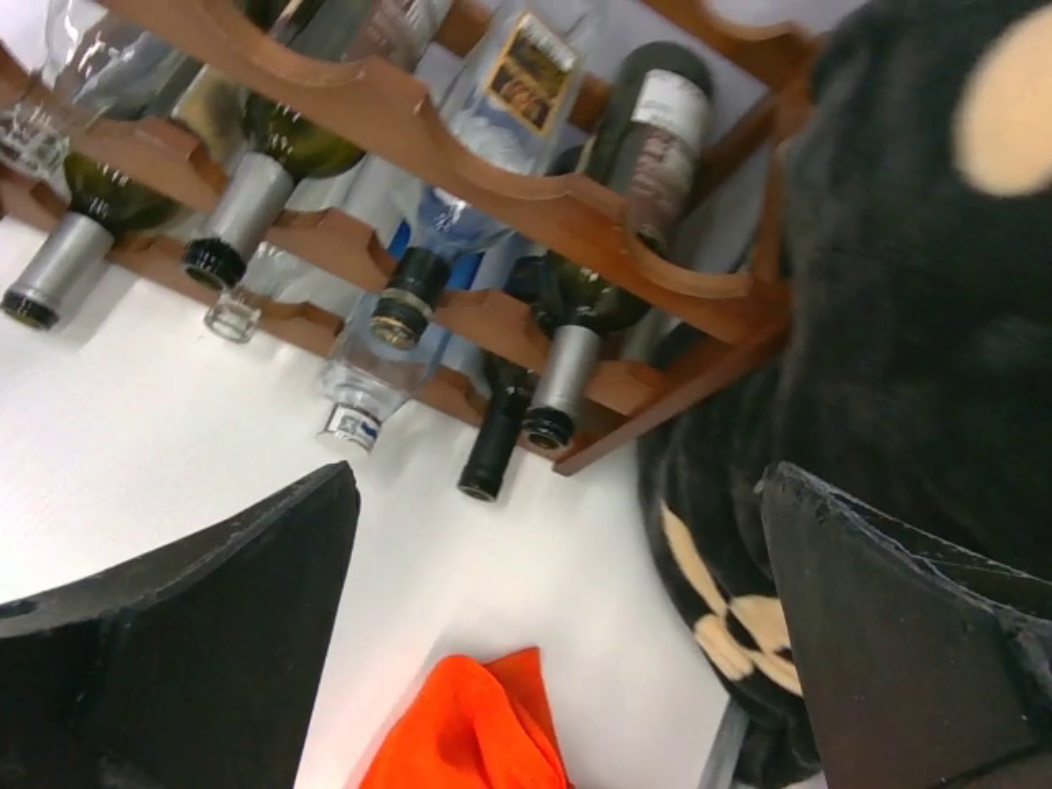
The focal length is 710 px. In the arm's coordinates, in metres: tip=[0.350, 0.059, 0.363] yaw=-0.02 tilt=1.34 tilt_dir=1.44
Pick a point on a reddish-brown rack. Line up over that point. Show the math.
Reddish-brown rack: pixel (357, 97)
Where the gripper would land: (315, 636)
Error right in the image ~ -0.045 m, after correcting for the viewing angle (in raw pixels, the point is right of the landing spot)
Error up in the image ~ 0.186 m
Image right, in the arm's axes = (cos(yaw), sin(yaw)) = (cos(-0.02), sin(-0.02)) = (1.000, -0.020)
Image up, in the arm's axes = (-sin(yaw), cos(yaw)) = (0.020, 1.000)
Move = error right * image right + error up * image up = -0.045 * (1.000, -0.020) + 0.186 * (0.020, 1.000) = (-0.041, 0.187) m
Target = tip + move = (0.350, 0.059) + (-0.041, 0.187) = (0.309, 0.246) m
Length of the move = sqrt((-0.041)**2 + 0.187**2) = 0.191 m
Lined up before the move (within 0.02 m)? 0.191 >= 0.02, so no
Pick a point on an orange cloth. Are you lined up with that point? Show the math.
Orange cloth: pixel (469, 740)
Where the gripper would land: (315, 636)
Error right in the image ~ 0.086 m
Error up in the image ~ -0.058 m
Image right, in the arm's axes = (cos(yaw), sin(yaw)) = (cos(-0.02), sin(-0.02)) = (1.000, -0.020)
Image up, in the arm's axes = (-sin(yaw), cos(yaw)) = (0.020, 1.000)
Move = error right * image right + error up * image up = 0.086 * (1.000, -0.020) + (-0.058) * (0.020, 1.000) = (0.085, -0.060) m
Target = tip + move = (0.350, 0.059) + (0.085, -0.060) = (0.435, -0.001) m
Length of the move = sqrt(0.085**2 + (-0.060)**2) = 0.104 m
Lined up (within 0.02 m)? 0.104 >= 0.02, so no
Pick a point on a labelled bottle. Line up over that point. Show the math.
Labelled bottle: pixel (508, 102)
Where the gripper would land: (315, 636)
Error right in the image ~ 0.041 m
Error up in the image ~ 0.276 m
Image right, in the arm's axes = (cos(yaw), sin(yaw)) = (cos(-0.02), sin(-0.02)) = (1.000, -0.020)
Image up, in the arm's axes = (-sin(yaw), cos(yaw)) = (0.020, 1.000)
Move = error right * image right + error up * image up = 0.041 * (1.000, -0.020) + 0.276 * (0.020, 1.000) = (0.047, 0.275) m
Target = tip + move = (0.350, 0.059) + (0.047, 0.275) = (0.397, 0.334) m
Length of the move = sqrt(0.047**2 + 0.275**2) = 0.279 m
Lined up before the move (within 0.02 m)? 0.279 >= 0.02, so no
